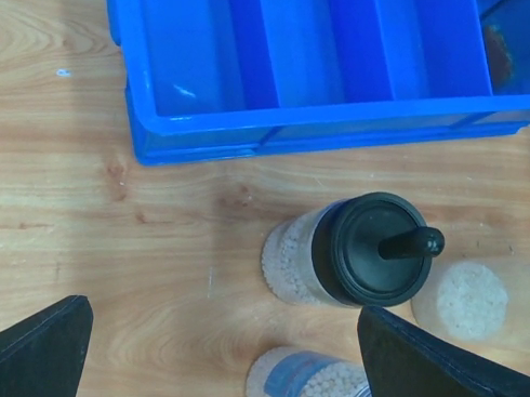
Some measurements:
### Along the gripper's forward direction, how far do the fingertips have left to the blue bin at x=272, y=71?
The blue bin at x=272, y=71 is 19.1 centimeters ahead.

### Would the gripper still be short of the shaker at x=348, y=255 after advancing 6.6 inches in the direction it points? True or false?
False

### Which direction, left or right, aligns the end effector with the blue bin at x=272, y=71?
Right for the blue bin at x=272, y=71.

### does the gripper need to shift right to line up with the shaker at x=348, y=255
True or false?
True

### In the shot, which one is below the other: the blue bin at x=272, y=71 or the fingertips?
In the shot, the fingertips are below the blue bin at x=272, y=71.

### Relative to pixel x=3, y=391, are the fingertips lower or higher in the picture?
In the picture, the fingertips appear higher than pixel x=3, y=391.

